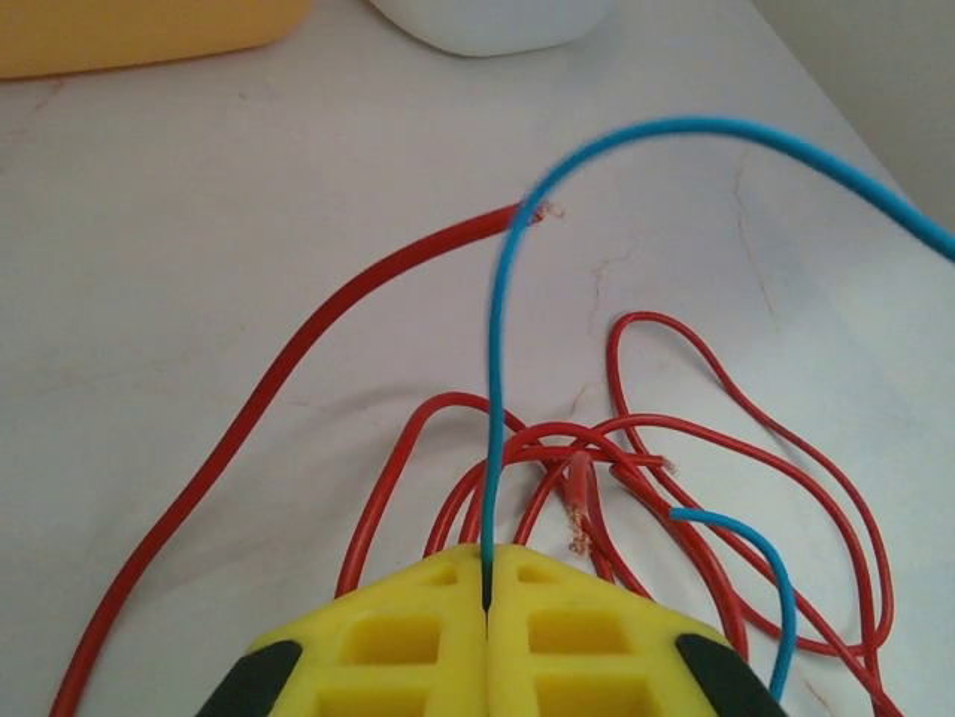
With respect to the gripper, is the orange bin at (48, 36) located on the left or on the right?
Answer: Left
Tell me the distance from the camera to the orange bin. I need it in cm.
Answer: Approximately 12.2 cm
